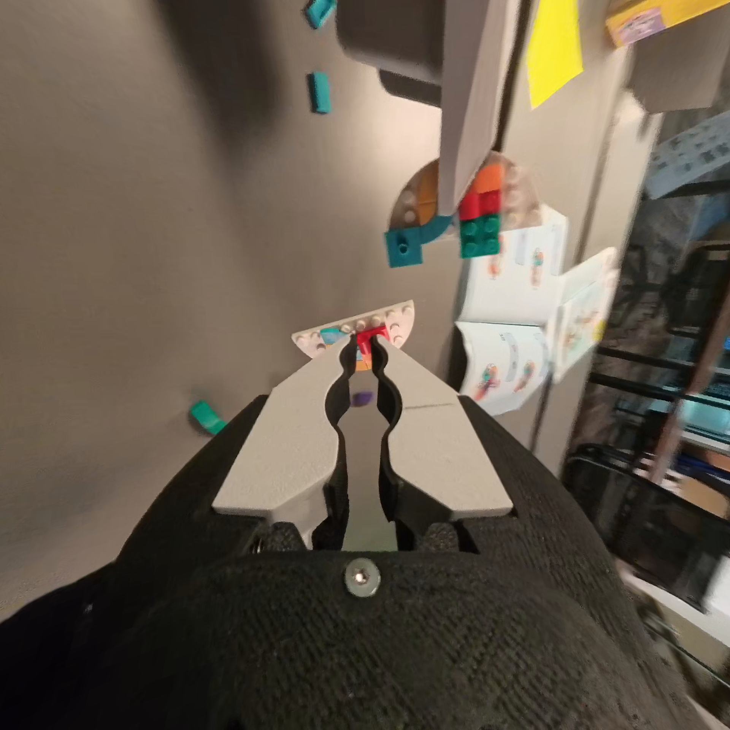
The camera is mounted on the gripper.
Please report the distance between the lens and the point at (666, 189). [millimeters] Approximately 1663 millimetres
Can you tell me whether the point at (428, 57) or the point at (663, 85) is closer to the camera? The point at (428, 57)
Which is further into the scene, the point at (398, 618) or the point at (8, 616)? The point at (8, 616)
Where along the depth axis is the point at (612, 664), counting from the camera, in millimeters? Approximately 41 millimetres
Tell me how far into the scene the point at (633, 587) sits, measured from the camera. [millimeters] Approximately 4528 millimetres
What's the straight distance from the point at (633, 587) over to the point at (428, 57), in millimeters? Approximately 6837 millimetres
what is distance between the point at (612, 664) and the point at (398, 618)
[millimeters] Approximately 29 millimetres
